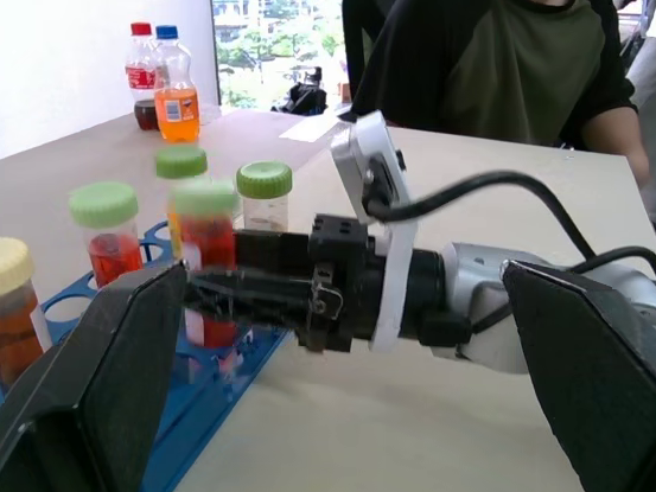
pixel (216, 195) range from camera: 235 millimetres
nearer to lens (pixel (5, 255) / pixel (370, 403)): pixel (5, 255)
pixel (624, 344) depth: 68 millimetres
sensor-to-pixel (594, 70) distance: 854 millimetres
distance from pixel (5, 255) to pixel (624, 344): 225 millimetres
d(pixel (370, 403), pixel (173, 468)): 121 millimetres
greater camera distance (pixel (173, 468), pixel (587, 454)): pixel (173, 468)
